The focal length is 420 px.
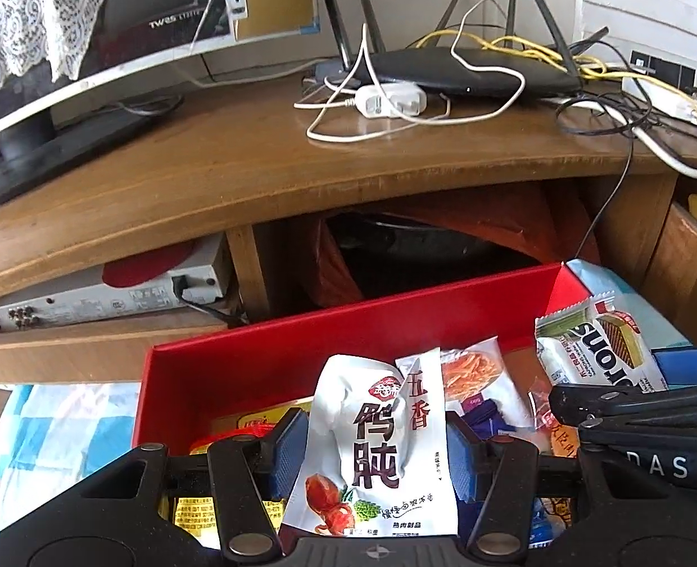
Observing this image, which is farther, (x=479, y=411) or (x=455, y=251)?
(x=455, y=251)

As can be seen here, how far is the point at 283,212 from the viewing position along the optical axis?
0.812 ft

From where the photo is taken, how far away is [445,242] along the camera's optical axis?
38.6 cm

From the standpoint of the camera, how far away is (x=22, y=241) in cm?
25.8

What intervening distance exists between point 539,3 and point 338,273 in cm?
39.0

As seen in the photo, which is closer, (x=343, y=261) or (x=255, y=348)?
(x=255, y=348)

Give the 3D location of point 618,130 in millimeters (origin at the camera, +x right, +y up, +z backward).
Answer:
(210, 127, -267)

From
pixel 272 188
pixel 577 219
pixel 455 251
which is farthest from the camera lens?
pixel 577 219

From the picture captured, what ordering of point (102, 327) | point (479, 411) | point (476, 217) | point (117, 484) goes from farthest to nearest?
1. point (476, 217)
2. point (102, 327)
3. point (479, 411)
4. point (117, 484)

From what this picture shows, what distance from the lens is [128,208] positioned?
0.846 ft

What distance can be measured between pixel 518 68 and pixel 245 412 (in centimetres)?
40.1

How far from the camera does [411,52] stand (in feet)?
1.379

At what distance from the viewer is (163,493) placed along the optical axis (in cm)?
7.4

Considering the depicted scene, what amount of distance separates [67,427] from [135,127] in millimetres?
322

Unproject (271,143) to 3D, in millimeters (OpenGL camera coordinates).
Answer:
(-60, 109, -311)

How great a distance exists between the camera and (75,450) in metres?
0.253

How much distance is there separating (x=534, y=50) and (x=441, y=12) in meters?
0.178

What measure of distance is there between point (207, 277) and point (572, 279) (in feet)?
0.855

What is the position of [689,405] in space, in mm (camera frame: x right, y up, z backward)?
(97, -32, -87)

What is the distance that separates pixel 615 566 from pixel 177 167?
0.340 meters

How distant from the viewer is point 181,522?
151 millimetres

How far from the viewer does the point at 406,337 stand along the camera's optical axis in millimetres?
267
